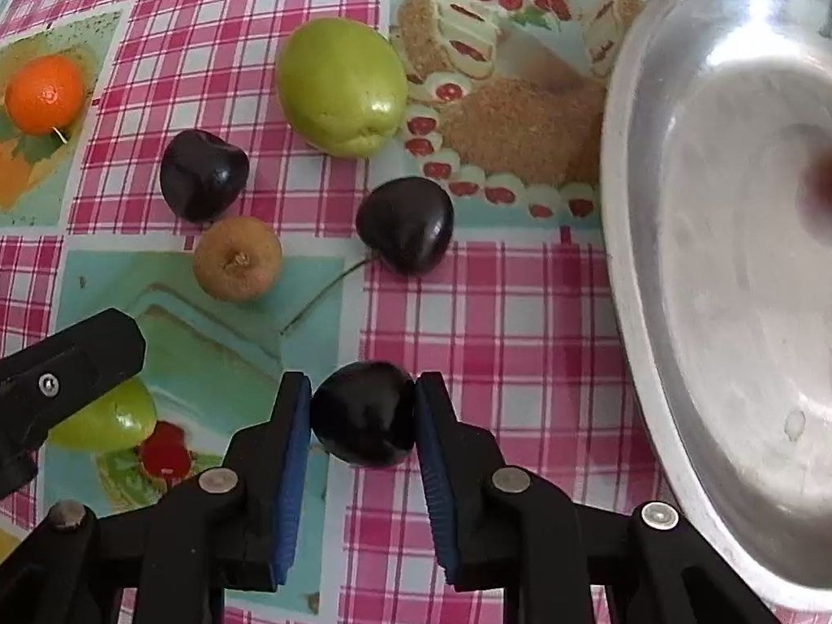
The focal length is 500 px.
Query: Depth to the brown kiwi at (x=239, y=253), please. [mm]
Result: 134
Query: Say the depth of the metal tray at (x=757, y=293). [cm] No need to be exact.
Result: 12
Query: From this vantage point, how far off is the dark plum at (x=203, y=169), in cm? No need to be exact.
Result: 14
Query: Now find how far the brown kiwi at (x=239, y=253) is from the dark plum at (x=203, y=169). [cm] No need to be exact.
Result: 3
